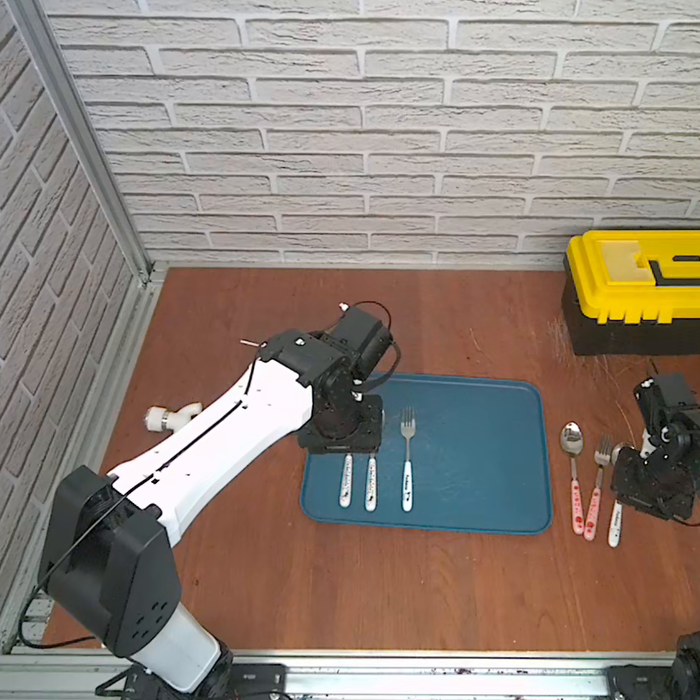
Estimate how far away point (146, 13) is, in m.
0.880
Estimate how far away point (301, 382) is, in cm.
55.8
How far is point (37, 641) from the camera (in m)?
0.813
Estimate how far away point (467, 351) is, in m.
1.107
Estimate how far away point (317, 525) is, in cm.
89.8
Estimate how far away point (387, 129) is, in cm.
103.2
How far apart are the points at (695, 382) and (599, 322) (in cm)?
23.5
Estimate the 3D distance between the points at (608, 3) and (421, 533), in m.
0.815
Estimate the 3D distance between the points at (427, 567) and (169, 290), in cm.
73.8
